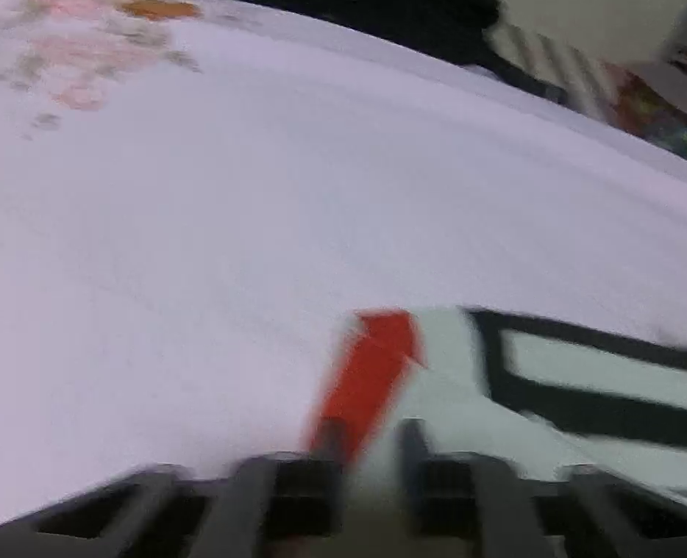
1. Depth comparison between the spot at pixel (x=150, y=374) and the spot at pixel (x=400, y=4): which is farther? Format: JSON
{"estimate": "spot at pixel (x=400, y=4)"}
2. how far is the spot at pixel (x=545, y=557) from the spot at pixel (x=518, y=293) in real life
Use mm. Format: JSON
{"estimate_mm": 168}
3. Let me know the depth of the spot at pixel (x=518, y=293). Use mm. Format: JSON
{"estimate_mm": 222}
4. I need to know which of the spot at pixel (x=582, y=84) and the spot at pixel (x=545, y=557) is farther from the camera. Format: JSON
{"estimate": "spot at pixel (x=582, y=84)"}
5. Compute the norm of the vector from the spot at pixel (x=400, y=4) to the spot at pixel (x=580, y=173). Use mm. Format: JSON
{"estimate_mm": 784}
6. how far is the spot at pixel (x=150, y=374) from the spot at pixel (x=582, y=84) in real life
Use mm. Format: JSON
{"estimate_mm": 1400}
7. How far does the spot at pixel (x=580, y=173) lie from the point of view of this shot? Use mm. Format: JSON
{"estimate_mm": 306}
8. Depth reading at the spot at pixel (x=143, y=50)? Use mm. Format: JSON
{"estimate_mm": 296}
